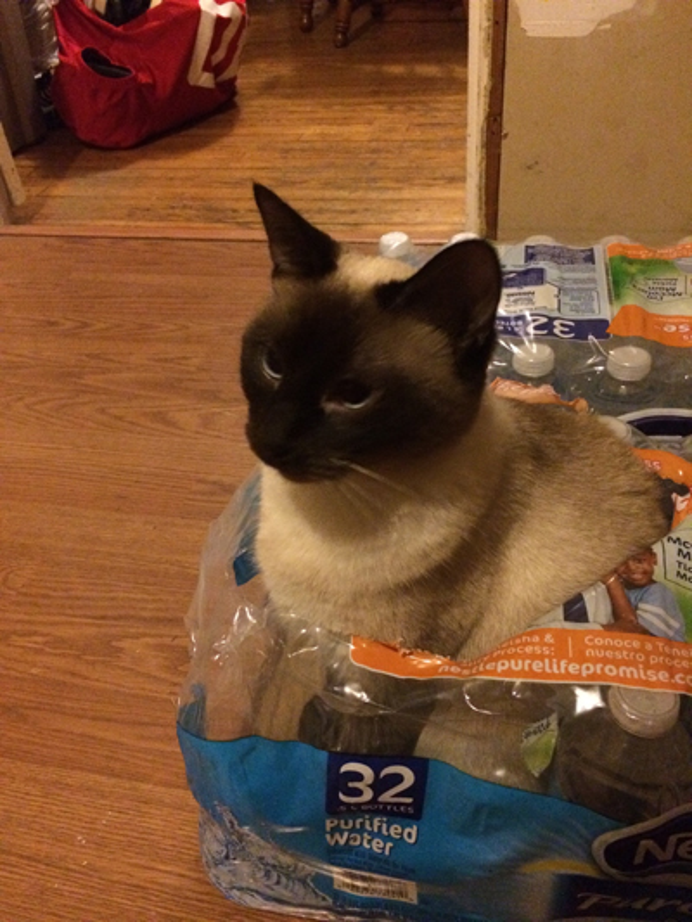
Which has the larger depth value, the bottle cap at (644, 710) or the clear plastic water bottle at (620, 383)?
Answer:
The clear plastic water bottle.
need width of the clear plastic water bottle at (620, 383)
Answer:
2.1 inches.
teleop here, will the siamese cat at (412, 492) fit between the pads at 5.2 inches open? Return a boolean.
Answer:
False
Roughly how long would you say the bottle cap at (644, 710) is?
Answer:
1.2 inches.
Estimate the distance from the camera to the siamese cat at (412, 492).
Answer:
20.1 inches.
